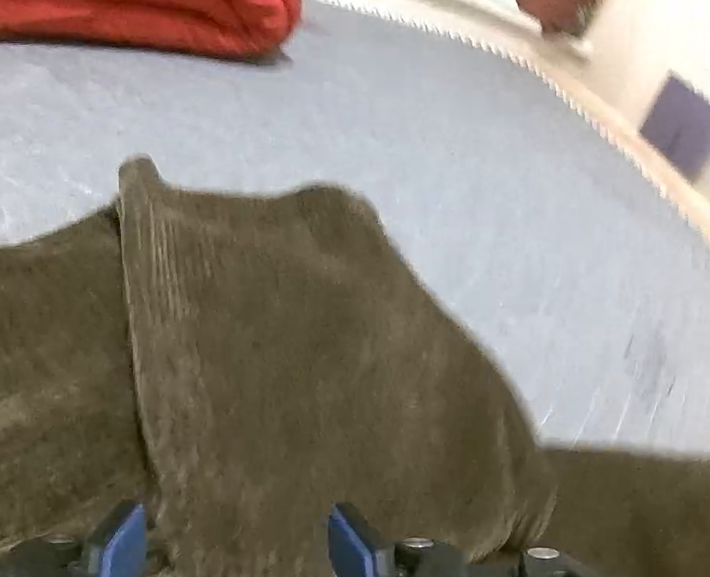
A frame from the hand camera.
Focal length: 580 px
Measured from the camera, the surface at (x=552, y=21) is 127 centimeters away.
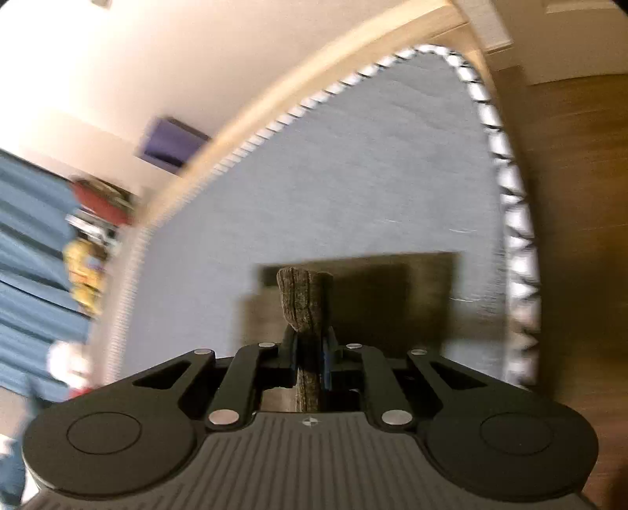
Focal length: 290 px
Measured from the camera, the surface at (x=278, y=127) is 46 centimeters away.
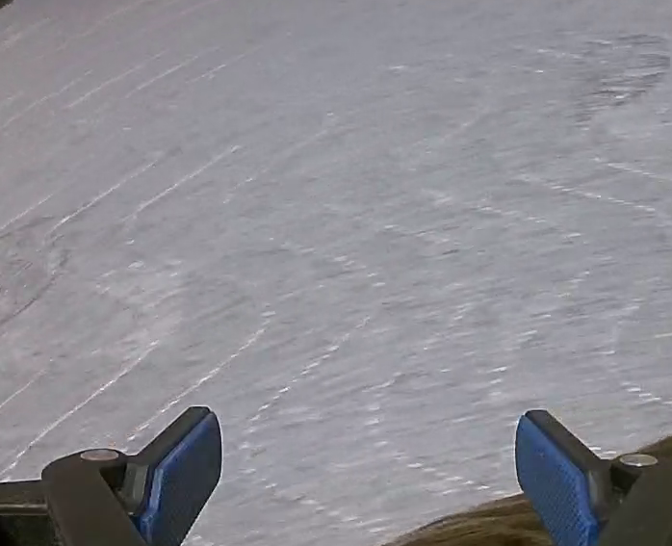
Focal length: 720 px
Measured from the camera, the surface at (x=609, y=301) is 29 centimeters away.
